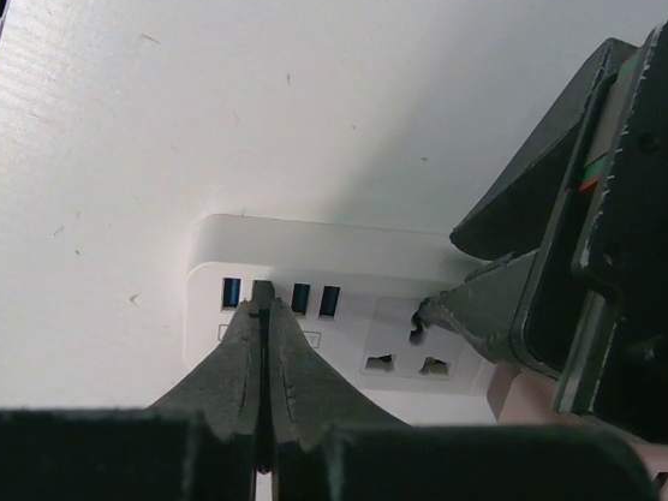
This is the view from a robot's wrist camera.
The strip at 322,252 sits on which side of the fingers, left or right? right
